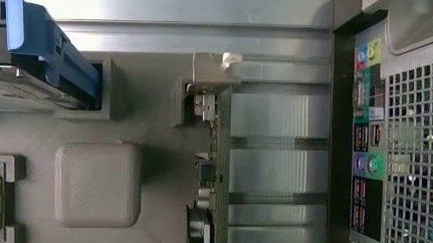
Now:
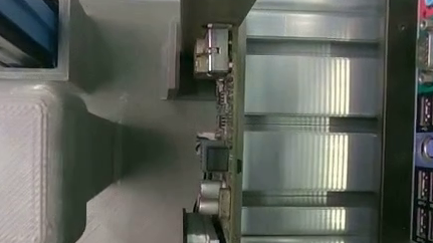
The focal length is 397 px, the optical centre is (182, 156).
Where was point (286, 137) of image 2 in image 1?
[262, 153]
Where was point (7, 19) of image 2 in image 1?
[79, 89]
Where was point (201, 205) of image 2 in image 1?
[198, 202]
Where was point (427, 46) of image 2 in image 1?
[358, 91]
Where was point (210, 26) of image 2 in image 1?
[204, 92]
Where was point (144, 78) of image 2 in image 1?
[158, 111]
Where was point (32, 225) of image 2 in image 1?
[122, 210]
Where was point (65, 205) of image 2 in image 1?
[135, 202]
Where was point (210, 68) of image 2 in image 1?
[203, 118]
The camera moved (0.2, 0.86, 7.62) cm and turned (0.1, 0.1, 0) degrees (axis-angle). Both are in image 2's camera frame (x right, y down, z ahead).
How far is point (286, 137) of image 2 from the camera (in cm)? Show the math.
In image 1: (262, 153)
Lens distortion: small
Without the rotation = (262, 153) rotated by (-0.1, -0.1, 0) degrees = (261, 154)
Shift in x = 261 − 286 = -25 px
Pixels from centre = 261 − 182 = 79 px
Depth = (focal length × move right − pixels from centre × move ahead) ÷ shift = (397 × 0.2 − 79 × 7.62) ÷ (-25) = (79.4 − 601.98) ÷ (-25) = -522.58 ÷ (-25) = 20.9 cm
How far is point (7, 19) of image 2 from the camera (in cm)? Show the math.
In image 1: (79, 89)
Lens distortion: small
Without the rotation = (79, 89) rotated by (-0.1, -0.1, 0) degrees = (78, 90)
Shift in x = 78 − 7 = 71 px
Pixels from centre = 78 − 182 = -104 px
Depth = (focal length × move right − pixels from centre × move ahead) ÷ shift = (397 × 0.2 − (-104) × 7.62) ÷ 71 = (79.4 − (-792.48)) ÷ 71 = 871.88 ÷ 71 = 12.3 cm
